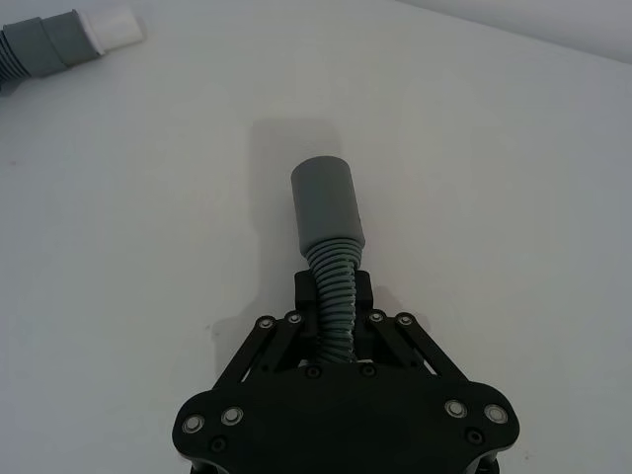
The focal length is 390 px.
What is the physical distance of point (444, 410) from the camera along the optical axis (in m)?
0.10

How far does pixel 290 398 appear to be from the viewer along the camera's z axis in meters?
0.11

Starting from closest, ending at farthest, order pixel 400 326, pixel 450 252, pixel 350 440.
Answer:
1. pixel 350 440
2. pixel 400 326
3. pixel 450 252

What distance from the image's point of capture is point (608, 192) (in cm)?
20.4

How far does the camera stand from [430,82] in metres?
0.23

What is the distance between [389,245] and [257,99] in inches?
4.60

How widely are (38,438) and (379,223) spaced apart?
0.598ft

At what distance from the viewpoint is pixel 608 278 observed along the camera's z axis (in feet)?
0.62

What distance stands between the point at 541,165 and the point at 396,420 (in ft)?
0.57

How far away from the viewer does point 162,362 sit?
0.18 metres

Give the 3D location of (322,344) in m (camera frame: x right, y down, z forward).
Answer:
(0.002, 0.043, 0.157)

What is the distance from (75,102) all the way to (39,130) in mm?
26

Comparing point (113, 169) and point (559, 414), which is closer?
point (559, 414)

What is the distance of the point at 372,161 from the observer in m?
0.21

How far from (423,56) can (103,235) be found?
21.2cm

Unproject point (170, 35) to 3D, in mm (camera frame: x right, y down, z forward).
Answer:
(-95, -130, 248)

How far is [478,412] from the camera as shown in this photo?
102mm

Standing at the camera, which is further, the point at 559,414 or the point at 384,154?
the point at 384,154

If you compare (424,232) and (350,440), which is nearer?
(350,440)

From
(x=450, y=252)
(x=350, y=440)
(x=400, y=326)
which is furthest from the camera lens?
(x=450, y=252)

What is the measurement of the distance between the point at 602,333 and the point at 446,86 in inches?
6.08

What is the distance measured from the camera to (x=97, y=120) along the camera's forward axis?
0.23 metres

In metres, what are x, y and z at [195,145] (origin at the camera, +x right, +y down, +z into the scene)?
(-0.069, -0.051, 0.219)
